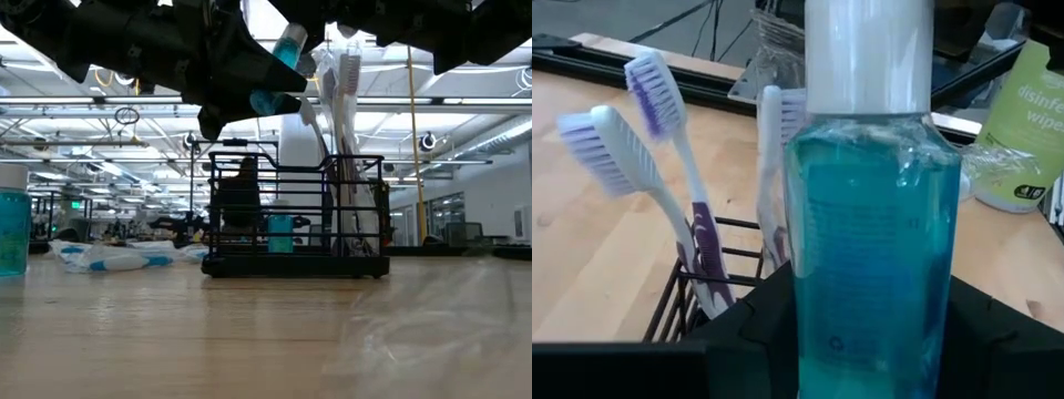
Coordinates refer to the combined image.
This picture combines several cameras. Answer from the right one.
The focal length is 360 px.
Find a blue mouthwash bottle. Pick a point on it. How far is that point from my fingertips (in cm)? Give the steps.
Where the fingertips would meet: at (852, 265), depth: about 11.0 cm
Blue mouthwash bottle: at (865, 199), depth: about 6.4 cm
Forward = object depth - fingertip depth = 6.4 - 11.0 = -4.6 cm
Right of the fingertips: about -0.2 cm
Down from the fingertips: about -2.0 cm
Total distance = sqrt(forward^2 + right^2 + down^2) = sqrt((-4.6)^2 + (-0.2)^2 + (-2.0)^2) = 5.0 cm
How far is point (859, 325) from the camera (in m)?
0.070
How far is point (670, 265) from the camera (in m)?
0.282
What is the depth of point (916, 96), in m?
0.070
